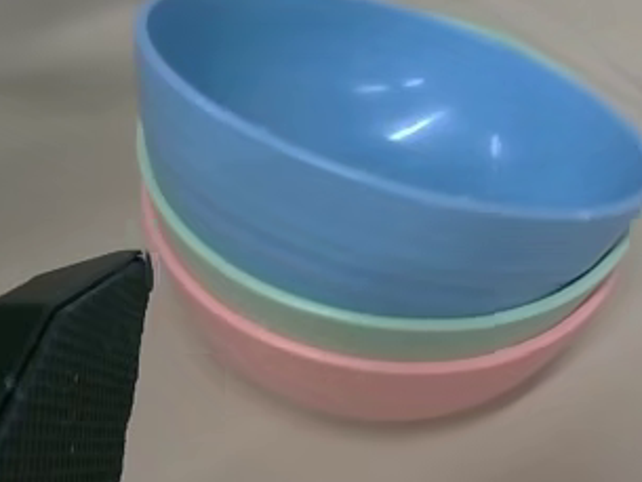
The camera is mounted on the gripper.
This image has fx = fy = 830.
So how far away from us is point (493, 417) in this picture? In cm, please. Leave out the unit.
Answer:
22.3
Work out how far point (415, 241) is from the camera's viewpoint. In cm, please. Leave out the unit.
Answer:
16.8
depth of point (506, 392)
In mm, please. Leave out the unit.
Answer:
228
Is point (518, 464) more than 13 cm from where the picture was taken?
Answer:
yes
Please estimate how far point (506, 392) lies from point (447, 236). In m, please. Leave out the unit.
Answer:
0.079
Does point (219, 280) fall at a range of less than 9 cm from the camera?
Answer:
no
